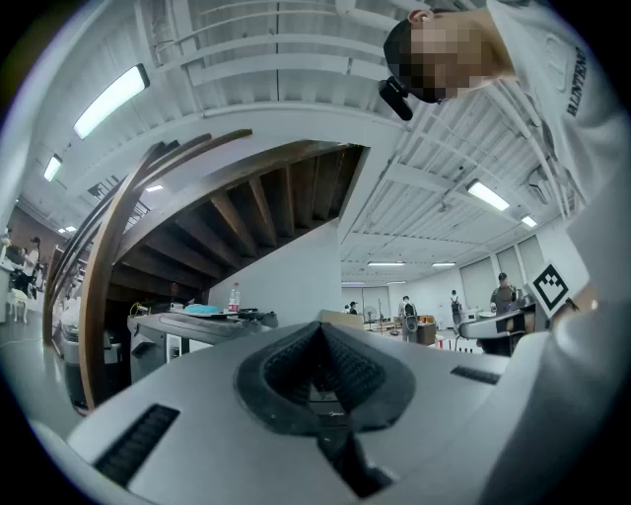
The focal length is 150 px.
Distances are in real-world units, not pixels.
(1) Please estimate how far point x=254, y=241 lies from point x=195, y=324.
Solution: About 4 feet
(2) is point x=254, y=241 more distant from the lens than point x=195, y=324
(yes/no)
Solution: Yes
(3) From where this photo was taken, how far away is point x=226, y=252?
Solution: About 5 feet
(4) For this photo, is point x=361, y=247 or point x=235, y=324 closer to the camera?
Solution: Point x=235, y=324
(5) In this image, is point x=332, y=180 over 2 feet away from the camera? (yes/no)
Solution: Yes
